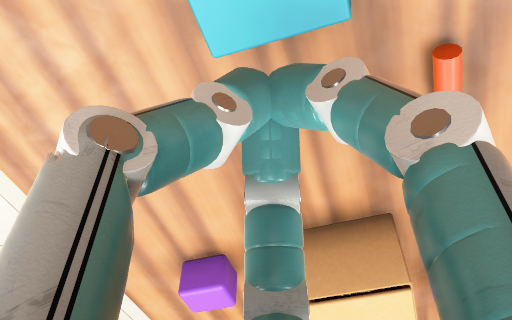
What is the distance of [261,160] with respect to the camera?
0.130 m

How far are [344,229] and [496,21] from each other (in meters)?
0.258

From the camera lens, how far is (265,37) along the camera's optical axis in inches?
12.63

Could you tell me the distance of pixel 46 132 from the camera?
0.416 meters

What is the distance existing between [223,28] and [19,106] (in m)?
0.211

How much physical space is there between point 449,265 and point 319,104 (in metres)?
0.054

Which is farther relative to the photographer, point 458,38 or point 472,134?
point 458,38

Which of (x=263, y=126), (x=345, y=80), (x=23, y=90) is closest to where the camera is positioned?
(x=345, y=80)

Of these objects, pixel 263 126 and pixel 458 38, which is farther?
pixel 458 38

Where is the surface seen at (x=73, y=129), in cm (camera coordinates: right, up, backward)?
(-3.3, 0.5, -7.9)

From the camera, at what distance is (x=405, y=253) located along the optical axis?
54.9 cm

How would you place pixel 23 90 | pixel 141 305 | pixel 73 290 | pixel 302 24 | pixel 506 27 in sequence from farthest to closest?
pixel 141 305
pixel 23 90
pixel 506 27
pixel 302 24
pixel 73 290

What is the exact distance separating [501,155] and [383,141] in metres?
0.022

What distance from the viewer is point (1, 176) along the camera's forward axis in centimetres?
151.0

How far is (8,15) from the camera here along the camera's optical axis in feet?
1.106

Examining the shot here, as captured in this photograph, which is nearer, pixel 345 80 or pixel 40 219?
pixel 40 219

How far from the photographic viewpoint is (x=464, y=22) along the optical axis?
34.0cm

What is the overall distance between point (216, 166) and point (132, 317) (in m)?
2.299

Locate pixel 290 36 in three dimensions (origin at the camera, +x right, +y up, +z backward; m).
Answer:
(0.025, 0.090, -0.321)

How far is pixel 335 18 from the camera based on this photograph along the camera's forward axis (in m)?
0.311

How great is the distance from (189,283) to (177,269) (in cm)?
5.1

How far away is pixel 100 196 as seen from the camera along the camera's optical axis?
7.1 centimetres

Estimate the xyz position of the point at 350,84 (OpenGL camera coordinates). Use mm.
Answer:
(22, 18, -102)
